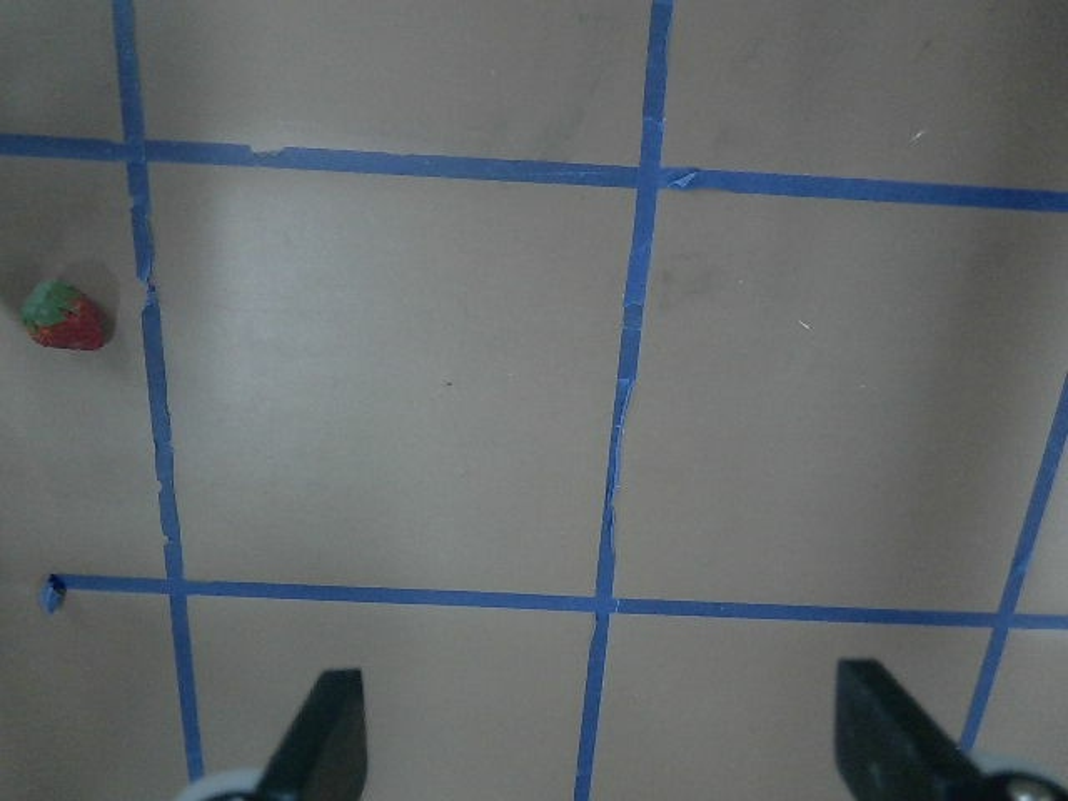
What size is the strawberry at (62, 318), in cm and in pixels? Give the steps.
Physical size ≈ 3.1 cm
Edges: (62, 282), (62, 347)
Size in pixels = 347 - 282 = 65 px
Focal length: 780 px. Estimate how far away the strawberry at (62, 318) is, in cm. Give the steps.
Distance = focal length · physical size / size in pixels = 780 · 3.1 / 65 = 37.2 cm
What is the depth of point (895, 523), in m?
0.430
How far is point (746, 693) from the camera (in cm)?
46.6
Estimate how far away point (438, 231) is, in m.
0.376
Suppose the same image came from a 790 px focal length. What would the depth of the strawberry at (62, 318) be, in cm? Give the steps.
Distance = focal length · physical size / size in pixels = 790 · 3.1 / 65 = 37.7 cm
